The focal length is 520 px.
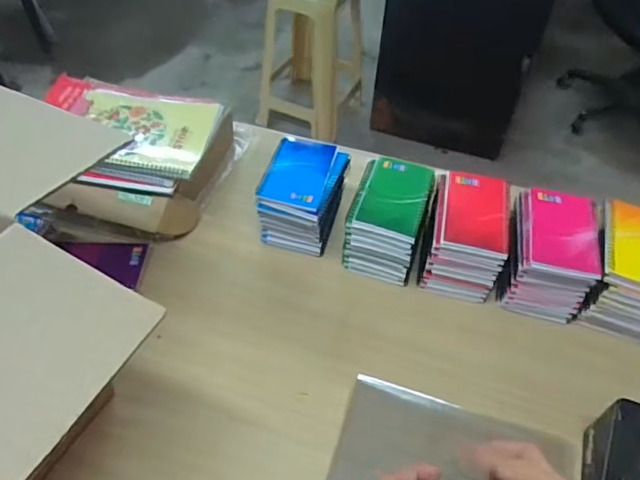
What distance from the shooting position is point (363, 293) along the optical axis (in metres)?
0.731

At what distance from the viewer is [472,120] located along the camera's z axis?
2.489 m

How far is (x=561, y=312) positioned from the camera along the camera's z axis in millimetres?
709

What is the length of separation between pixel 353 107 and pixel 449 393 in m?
2.318

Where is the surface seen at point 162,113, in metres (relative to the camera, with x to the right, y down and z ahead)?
(-0.252, -0.203, 0.833)

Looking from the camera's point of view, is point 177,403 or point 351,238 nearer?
point 177,403

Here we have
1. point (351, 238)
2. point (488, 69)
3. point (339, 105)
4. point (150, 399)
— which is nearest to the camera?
point (150, 399)

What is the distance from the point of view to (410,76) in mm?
2433

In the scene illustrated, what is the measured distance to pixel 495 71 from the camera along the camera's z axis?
2.278m

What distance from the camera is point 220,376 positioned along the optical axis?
0.652m

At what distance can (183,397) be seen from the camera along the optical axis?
0.633 meters

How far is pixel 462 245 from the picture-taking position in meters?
0.652

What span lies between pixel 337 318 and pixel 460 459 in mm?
236

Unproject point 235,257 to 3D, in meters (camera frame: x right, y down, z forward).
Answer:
(-0.126, 0.026, 0.777)

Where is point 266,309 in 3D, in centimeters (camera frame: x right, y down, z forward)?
(-7.4, 9.6, 72.3)

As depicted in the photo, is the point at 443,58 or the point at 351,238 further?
the point at 443,58

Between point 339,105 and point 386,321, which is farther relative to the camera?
point 339,105

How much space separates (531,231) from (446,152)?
6.818 feet

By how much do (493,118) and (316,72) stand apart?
853 mm

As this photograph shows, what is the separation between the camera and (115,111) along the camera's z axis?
2.722ft

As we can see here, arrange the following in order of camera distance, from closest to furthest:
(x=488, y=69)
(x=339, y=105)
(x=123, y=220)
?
(x=123, y=220), (x=488, y=69), (x=339, y=105)

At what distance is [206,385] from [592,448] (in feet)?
1.486

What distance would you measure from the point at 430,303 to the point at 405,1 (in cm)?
185.4
